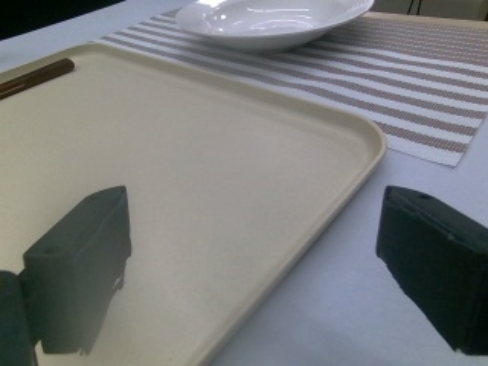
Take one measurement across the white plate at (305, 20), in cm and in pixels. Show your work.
Real span ≈ 15.8 cm
Edges: (179, 25), (339, 25)
Span in pixels = 339 - 179 = 160 px
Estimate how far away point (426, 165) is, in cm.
18.9
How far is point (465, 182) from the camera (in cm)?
17.5
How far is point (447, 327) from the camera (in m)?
0.073
